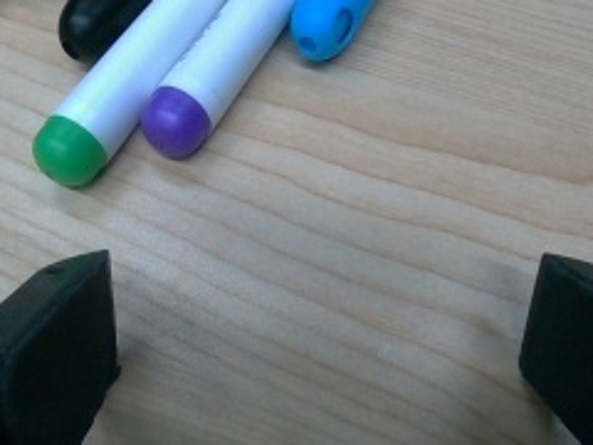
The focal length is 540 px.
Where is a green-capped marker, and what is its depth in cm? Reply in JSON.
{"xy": [72, 156], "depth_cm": 11.4}
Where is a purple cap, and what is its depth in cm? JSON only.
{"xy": [176, 124], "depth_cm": 11.7}
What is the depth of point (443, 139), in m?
0.13
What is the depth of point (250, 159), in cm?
12.7
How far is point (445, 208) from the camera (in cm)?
12.0
